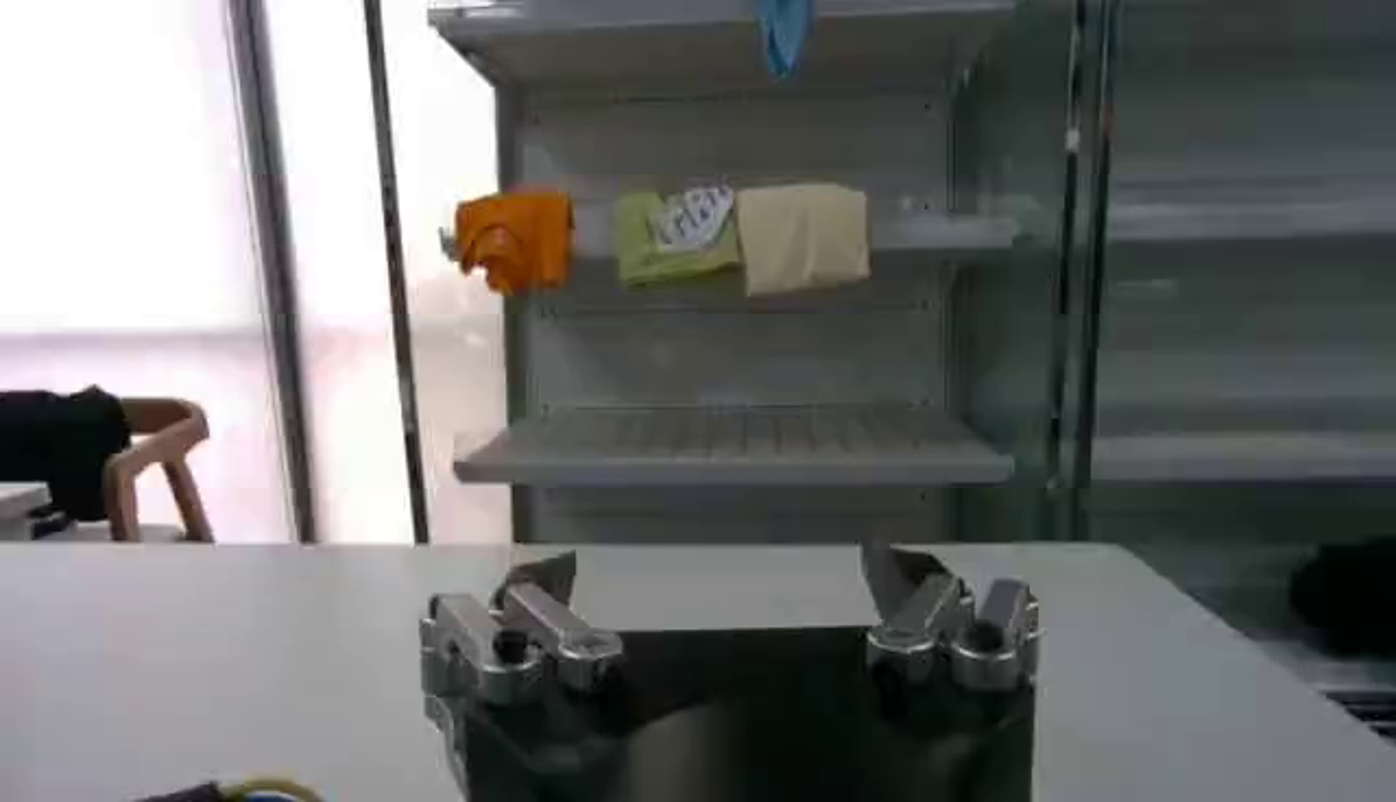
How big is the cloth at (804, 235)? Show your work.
Actual size ≈ 18.5 cm
Endpoints: (743, 243), (866, 228)
Size in pixels = √((866 − 743)² + (243 − 228)²) = 124 px
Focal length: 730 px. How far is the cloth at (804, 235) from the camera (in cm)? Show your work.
Distance = focal length × actual size ÷ size in pixels = 730 × 18.5 ÷ 124 = 108.9 cm
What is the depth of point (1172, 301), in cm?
132.3
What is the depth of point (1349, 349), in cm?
131.6
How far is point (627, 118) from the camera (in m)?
1.455
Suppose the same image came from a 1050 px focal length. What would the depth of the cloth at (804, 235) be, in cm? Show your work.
Distance = focal length × actual size ÷ size in pixels = 1050 × 18.5 ÷ 124 = 156.7 cm
